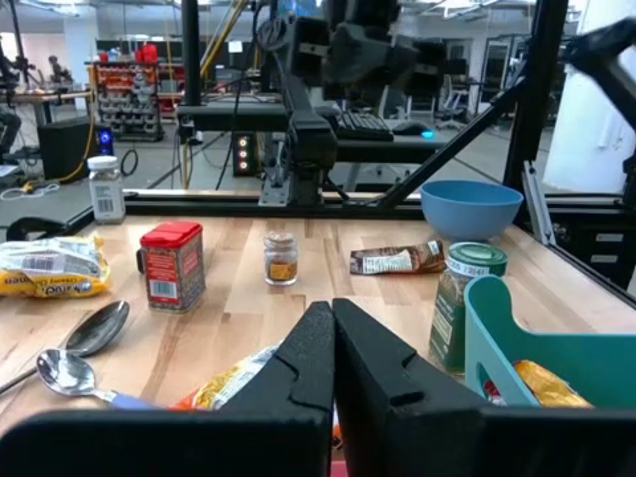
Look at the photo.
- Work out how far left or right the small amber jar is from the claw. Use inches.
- Left: 0.8 in.
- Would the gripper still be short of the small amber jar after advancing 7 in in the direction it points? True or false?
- True.
